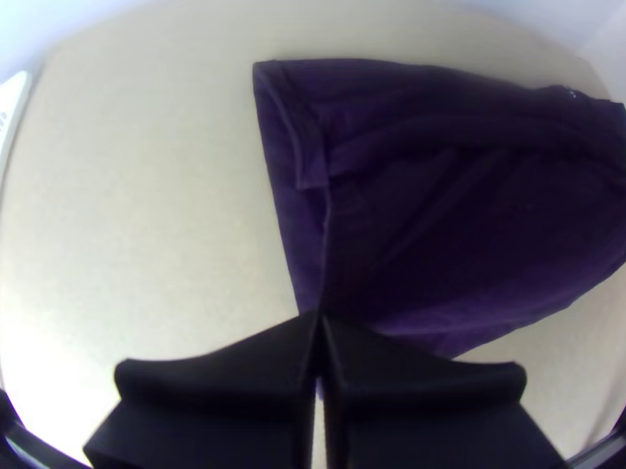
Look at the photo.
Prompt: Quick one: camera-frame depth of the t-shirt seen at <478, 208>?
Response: 24.1 cm

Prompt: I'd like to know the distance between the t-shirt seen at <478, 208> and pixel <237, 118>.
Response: 23.0 cm

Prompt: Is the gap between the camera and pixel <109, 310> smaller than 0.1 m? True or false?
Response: false

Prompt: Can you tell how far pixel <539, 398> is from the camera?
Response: 20.5 cm

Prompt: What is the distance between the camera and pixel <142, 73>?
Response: 25.4 cm

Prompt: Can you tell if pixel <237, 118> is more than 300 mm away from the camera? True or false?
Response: false

